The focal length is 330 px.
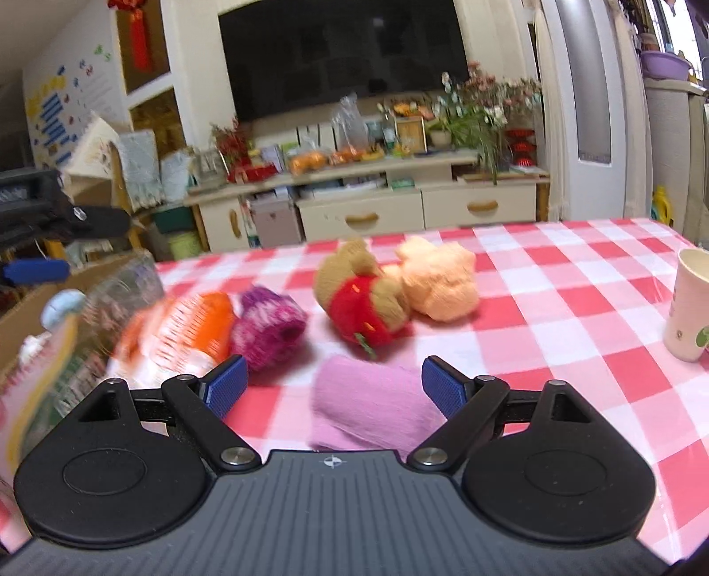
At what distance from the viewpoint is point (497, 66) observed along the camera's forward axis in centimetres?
116.0

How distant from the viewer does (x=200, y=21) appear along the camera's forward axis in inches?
47.62

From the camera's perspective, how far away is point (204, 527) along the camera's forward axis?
1.55 inches

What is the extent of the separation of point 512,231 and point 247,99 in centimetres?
140.8

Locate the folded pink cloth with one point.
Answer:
(372,403)

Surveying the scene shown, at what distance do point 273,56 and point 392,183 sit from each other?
82.8 centimetres

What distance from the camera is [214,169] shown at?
4.756 feet

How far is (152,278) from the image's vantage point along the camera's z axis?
0.281 meters

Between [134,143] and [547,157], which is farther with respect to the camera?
[134,143]

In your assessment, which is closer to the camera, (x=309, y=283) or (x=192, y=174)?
(x=309, y=283)

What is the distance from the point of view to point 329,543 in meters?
0.039

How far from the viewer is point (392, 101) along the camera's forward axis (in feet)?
4.393

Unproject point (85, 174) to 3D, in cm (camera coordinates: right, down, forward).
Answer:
(-115.6, -50.5, 112.0)

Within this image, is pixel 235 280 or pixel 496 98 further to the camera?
pixel 496 98

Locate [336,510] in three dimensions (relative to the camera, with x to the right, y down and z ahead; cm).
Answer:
(-0.1, 3.6, 4.6)

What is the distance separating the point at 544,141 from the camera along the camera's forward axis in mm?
1184

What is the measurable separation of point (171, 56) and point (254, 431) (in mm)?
1932

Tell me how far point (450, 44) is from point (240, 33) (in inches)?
38.18
